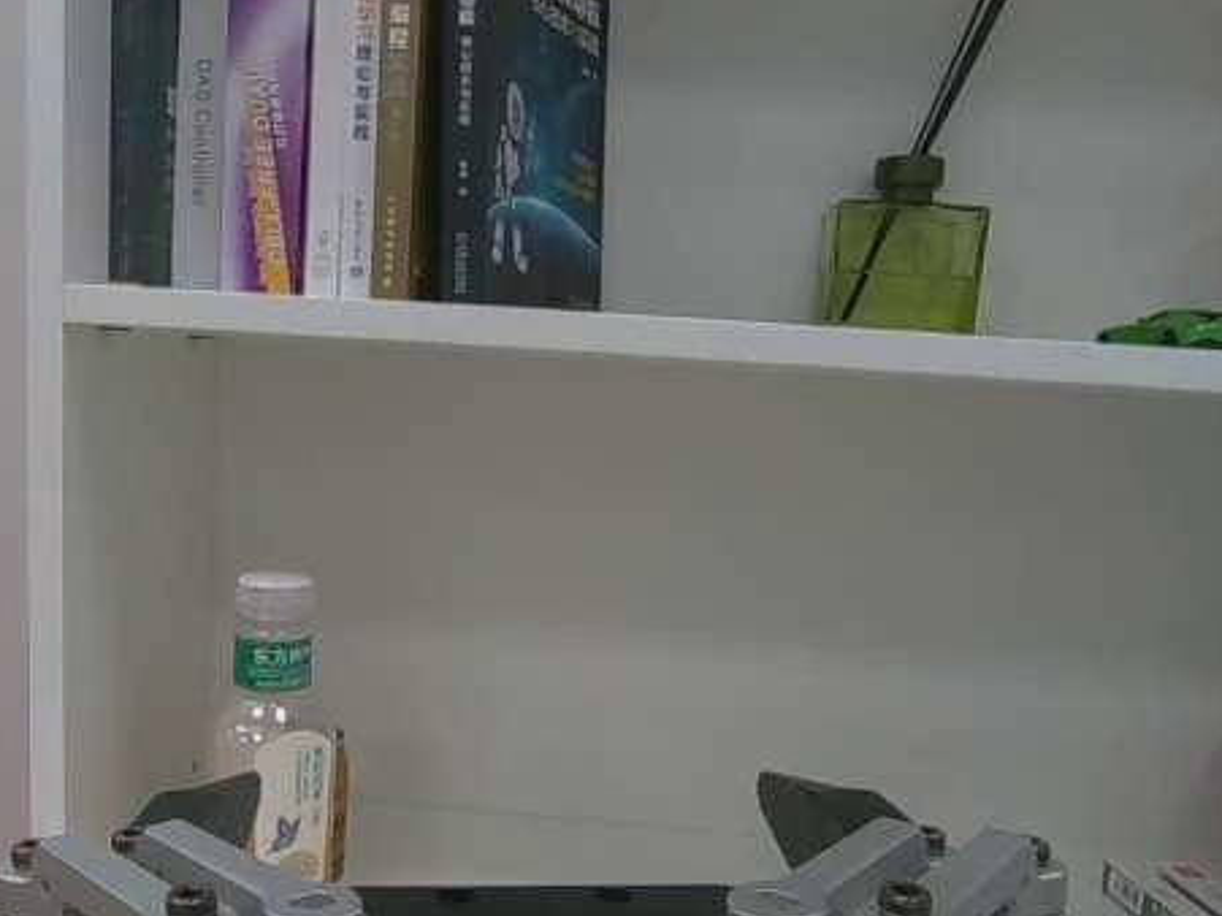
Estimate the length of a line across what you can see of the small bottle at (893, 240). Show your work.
Physical size ≈ 8.8 cm
Opposite edges: (829, 235), (983, 249)
Apparent size = √((983 − 829)² + (249 − 235)²) = 155 px
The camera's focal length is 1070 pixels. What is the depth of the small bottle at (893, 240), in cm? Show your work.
Distance from the camera = focal length × physical size ÷ apparent size = 1070 × 8.8 ÷ 155 = 60.7 cm
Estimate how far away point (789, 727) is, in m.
0.719
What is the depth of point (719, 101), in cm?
65.8
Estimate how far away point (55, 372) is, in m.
0.488
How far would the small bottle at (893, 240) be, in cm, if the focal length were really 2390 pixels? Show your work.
Distance from the camera = focal length × physical size ÷ apparent size = 2390 × 8.8 ÷ 155 = 135.7 cm
